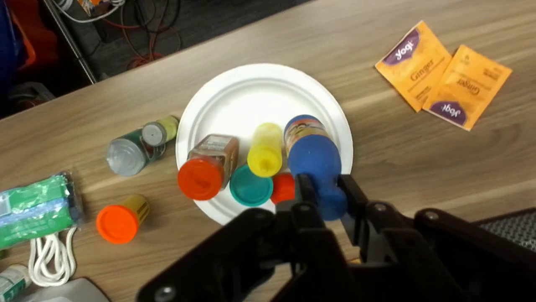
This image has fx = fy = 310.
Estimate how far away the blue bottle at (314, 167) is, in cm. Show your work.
True span ~ 3.0 cm
Edge pixels: (290, 172), (341, 163)
Apparent span = sqrt((341 - 290)**2 + (172 - 163)**2) = 52 px
Distance = focal length * true span / apparent span = 310 * 3.0 / 52 = 17.9 cm
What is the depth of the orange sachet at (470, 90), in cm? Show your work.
True span ~ 6.5 cm
Edge pixels: (443, 74), (489, 102)
Apparent span = sqrt((489 - 443)**2 + (102 - 74)**2) = 54 px
Distance = focal length * true span / apparent span = 310 * 6.5 / 54 = 37.3 cm
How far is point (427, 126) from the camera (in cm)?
37.2
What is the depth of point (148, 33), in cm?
139.4
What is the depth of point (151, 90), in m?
0.39
